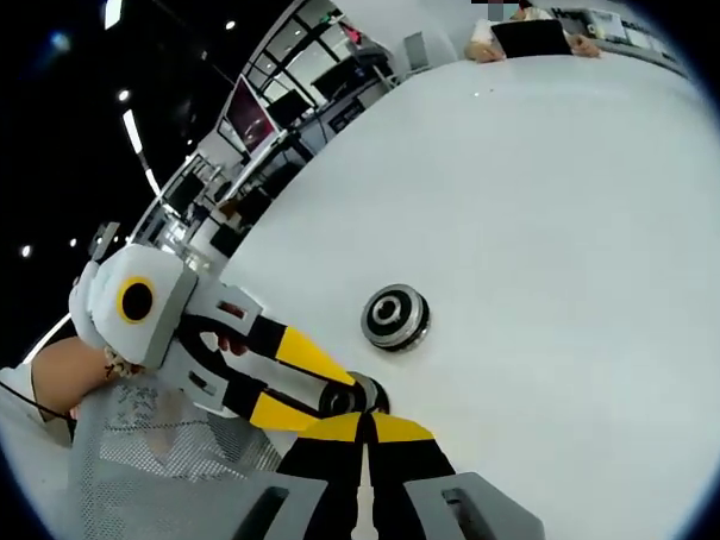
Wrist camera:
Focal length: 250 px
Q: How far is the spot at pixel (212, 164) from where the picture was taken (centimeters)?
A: Around 415.2 centimeters.
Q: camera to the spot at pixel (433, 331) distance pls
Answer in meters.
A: I'd say 0.148 meters.
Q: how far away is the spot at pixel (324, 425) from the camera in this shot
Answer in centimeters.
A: Around 8.2 centimeters.
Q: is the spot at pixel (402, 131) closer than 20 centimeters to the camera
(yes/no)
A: No
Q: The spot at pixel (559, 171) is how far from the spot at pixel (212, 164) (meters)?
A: Roughly 5.493 meters.
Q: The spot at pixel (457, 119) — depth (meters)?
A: The depth is 0.323 meters.
